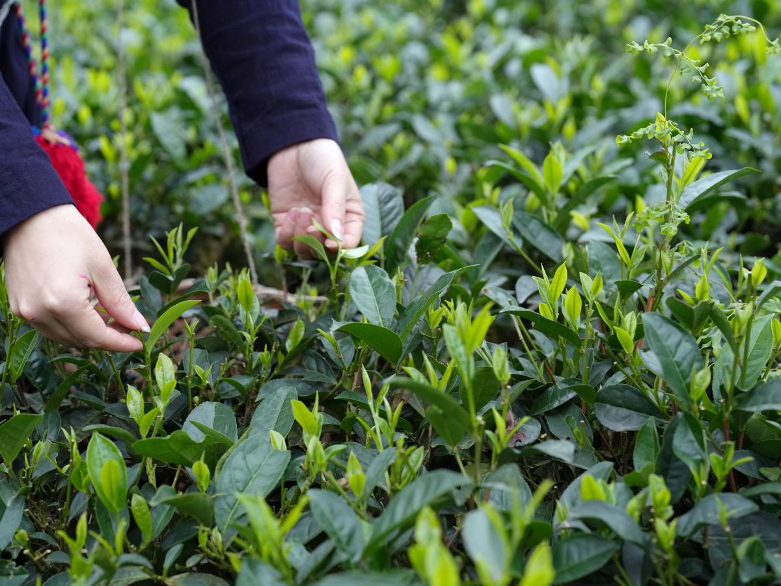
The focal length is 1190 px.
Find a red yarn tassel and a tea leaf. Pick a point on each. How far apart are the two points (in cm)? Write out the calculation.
Red yarn tassel: at (73, 174), depth ≈ 110.9 cm
Tea leaf: at (246, 476), depth ≈ 77.3 cm
Gap across the image ≈ 30.6 cm
Depth gap = 110.9 - 77.3 = 33.6 cm
Total distance = sqrt(gap across the image^2 + depth gap^2) = sqrt(30.6^2 + 33.6^2) = 45.4 cm
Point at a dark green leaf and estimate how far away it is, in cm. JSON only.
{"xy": [415, 501], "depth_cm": 70.3}
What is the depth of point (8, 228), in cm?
80.6
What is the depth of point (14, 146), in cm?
83.8
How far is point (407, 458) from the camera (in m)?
0.767
